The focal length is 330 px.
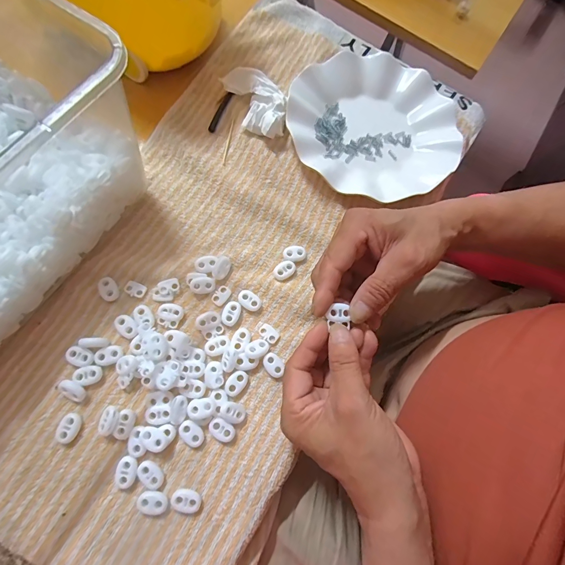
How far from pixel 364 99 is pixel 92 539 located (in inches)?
19.20

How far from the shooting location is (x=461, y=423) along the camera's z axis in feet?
0.824

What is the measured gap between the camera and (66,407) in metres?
0.269

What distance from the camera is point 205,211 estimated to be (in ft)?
1.079

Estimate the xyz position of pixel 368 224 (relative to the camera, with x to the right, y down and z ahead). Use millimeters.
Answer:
(66, -44, 253)

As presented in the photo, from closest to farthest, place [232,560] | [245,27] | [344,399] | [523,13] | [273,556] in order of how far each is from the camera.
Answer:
[344,399], [232,560], [273,556], [245,27], [523,13]

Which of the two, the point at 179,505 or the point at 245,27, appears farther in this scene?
the point at 245,27

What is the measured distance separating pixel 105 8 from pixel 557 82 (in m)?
1.704

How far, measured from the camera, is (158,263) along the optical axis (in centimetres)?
30.9

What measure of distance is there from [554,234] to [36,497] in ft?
1.579

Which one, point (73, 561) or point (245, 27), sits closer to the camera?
point (73, 561)

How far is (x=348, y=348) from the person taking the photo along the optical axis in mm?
244

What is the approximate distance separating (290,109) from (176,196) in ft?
0.487

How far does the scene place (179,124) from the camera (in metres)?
0.349

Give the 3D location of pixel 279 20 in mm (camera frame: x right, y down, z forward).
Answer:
(-3, -319, 404)

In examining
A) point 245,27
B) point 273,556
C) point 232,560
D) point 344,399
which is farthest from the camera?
point 245,27

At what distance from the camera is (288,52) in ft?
1.289

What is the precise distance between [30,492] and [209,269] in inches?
8.60

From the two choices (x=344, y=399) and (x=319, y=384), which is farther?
(x=319, y=384)

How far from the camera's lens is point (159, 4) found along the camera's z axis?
28.9cm

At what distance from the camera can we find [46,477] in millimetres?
255

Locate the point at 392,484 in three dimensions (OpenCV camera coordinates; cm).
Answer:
(6.8, 12.5, 20.5)
